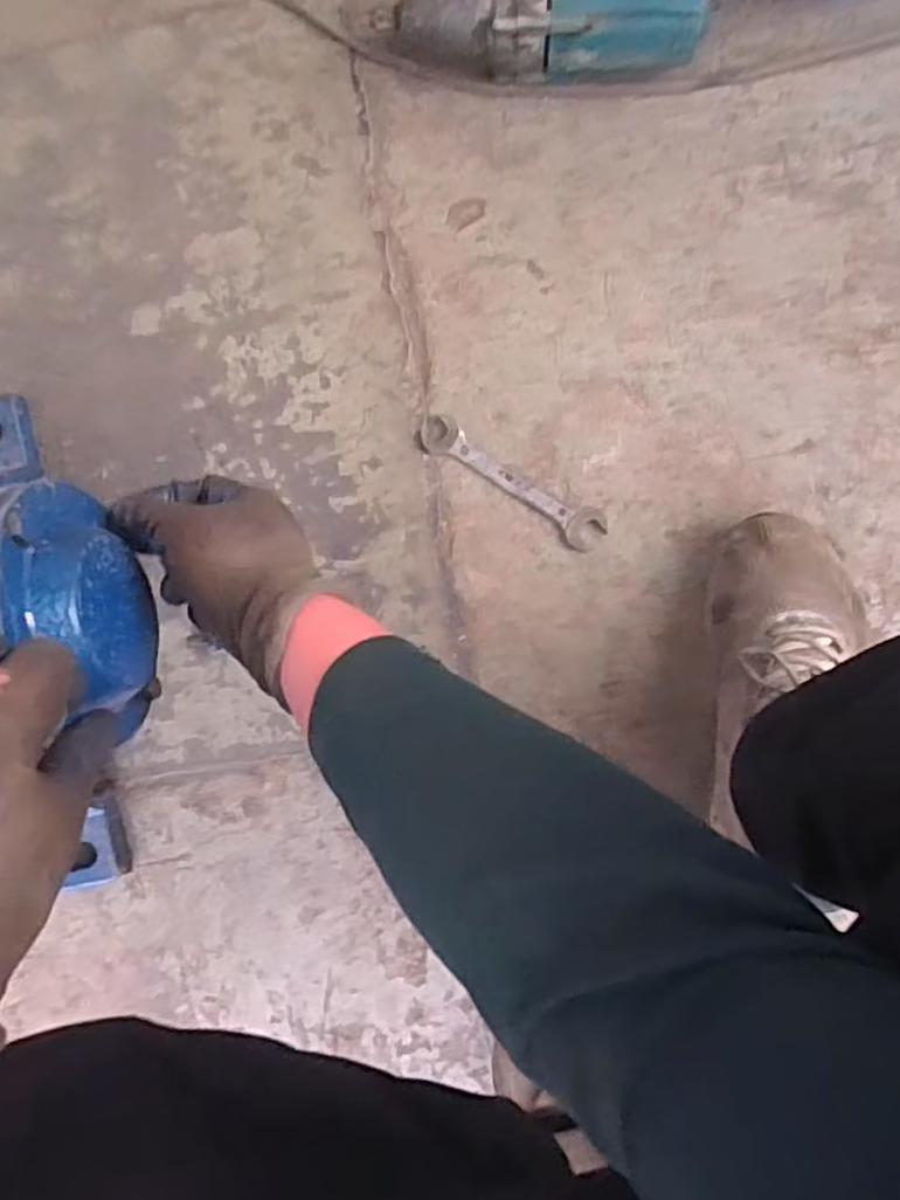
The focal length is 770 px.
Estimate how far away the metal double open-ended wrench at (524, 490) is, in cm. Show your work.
Opposite edges: (419, 424), (598, 538)
True span across the line of sight: about 18.1 cm
Span in the image = sqrt((598 - 419)^2 + (538 - 424)^2) = 212 px
Depth = focal length * true span / span in the image = 770 * 18.1 / 212 = 65.7 cm
